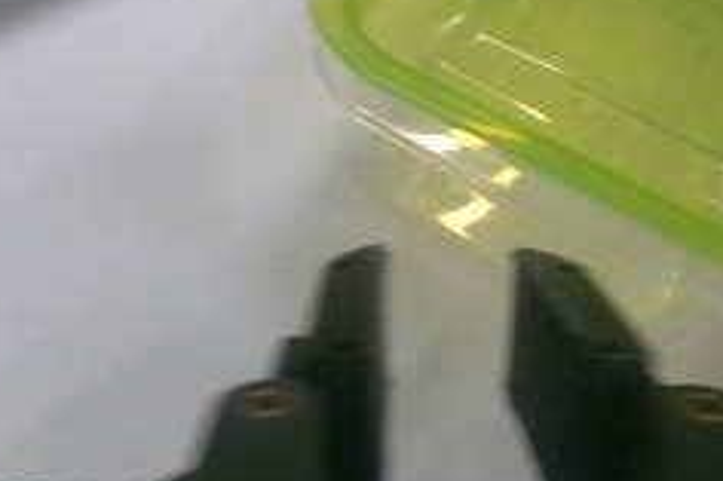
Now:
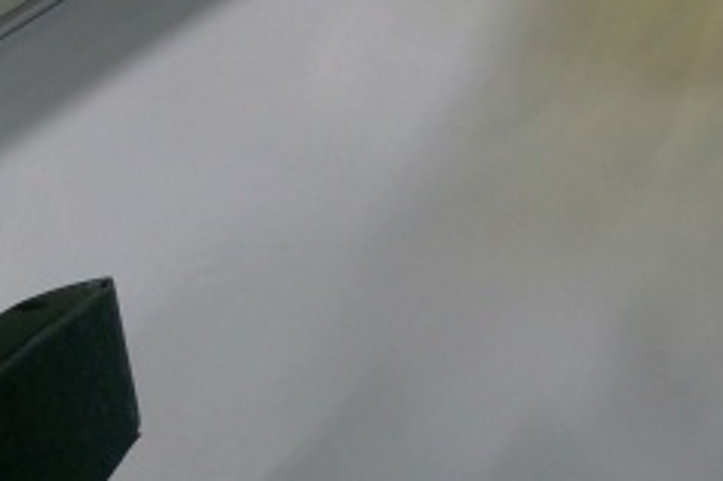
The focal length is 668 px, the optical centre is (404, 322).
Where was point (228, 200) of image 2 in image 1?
[78, 253]
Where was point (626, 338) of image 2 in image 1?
[497, 475]
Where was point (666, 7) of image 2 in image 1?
[577, 106]
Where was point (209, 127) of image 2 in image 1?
[64, 153]
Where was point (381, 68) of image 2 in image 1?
[277, 117]
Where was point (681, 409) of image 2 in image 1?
out of view
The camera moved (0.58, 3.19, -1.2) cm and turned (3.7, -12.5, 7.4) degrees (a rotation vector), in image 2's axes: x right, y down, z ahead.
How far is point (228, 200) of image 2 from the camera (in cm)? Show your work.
Same point in image 1: (78, 253)
Lens distortion: small
Without the rotation = (78, 253) rotated by (-3.7, 12.5, -7.4) degrees = (241, 330)
Disparity in y = 330 - 200 = 130 px
Pixels from centre = 330 - 322 = 8 px
Depth = (focal length * move down - pixels from centre * move ahead) / disparity = (668 * 3.19 - 8 * (-1.2)) / 130 = (2130.92 - (-9.6)) / 130 = 2140.52 / 130 = 16.5 cm
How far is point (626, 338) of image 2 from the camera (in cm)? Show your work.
Same point in image 1: (497, 475)
Lens distortion: small
Without the rotation = (497, 475) rotated by (-3.7, 12.5, -7.4) degrees = (679, 508)
Disparity in y = 508 - 338 = 170 px
Pixels from centre = 508 - 322 = 186 px
Depth = (focal length * move down - pixels from centre * move ahead) / disparity = (668 * 3.19 - 186 * (-1.2)) / 170 = (2130.92 - (-223.2)) / 170 = 2354.12 / 170 = 13.8 cm
